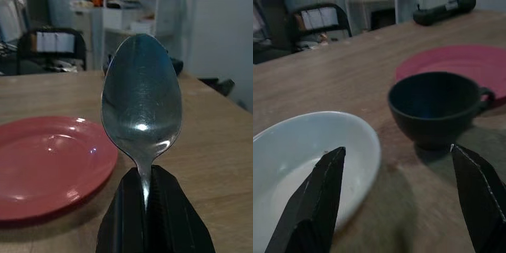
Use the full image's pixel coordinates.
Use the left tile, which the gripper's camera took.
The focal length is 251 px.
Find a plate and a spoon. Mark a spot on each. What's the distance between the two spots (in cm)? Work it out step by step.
Plate: pixel (24, 166), depth: about 31.4 cm
Spoon: pixel (141, 95), depth: about 12.3 cm
Difference across the image: about 14.1 cm
Depth difference = 31.4 - 12.3 = 19.1 cm
Total distance = sqrt(difference across the image^2 + depth difference^2) = sqrt(14.1^2 + 19.1^2) = 23.7 cm
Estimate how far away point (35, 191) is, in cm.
27.3
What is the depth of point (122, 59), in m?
0.127
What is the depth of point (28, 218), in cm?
22.7
